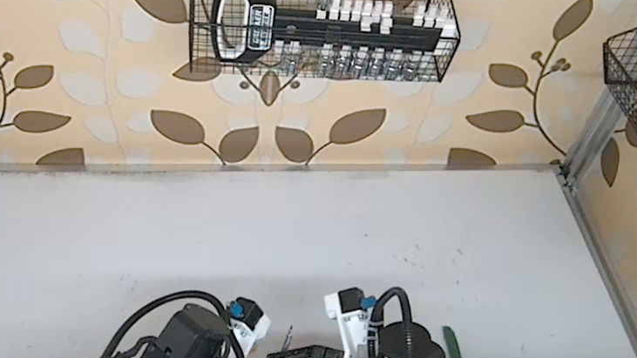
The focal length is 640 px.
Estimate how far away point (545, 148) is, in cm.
122.1
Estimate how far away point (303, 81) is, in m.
1.121
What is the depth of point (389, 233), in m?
1.129
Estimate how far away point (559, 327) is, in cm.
100.3
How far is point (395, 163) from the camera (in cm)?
124.8
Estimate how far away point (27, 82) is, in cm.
111.7
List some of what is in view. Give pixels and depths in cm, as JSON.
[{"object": "black tool in basket", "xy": [247, 26], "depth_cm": 85.3}]
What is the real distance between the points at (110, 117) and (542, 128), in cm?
79.8
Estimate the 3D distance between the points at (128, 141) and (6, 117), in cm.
22.6
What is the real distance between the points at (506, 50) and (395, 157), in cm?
27.6
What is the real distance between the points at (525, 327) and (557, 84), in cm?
43.2
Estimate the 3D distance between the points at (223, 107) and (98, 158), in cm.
27.3
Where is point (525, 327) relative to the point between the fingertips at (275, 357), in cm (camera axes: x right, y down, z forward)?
39.9, -1.8, 14.3
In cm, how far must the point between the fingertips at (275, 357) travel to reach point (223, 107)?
49.4
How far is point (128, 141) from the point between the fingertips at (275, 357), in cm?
55.3
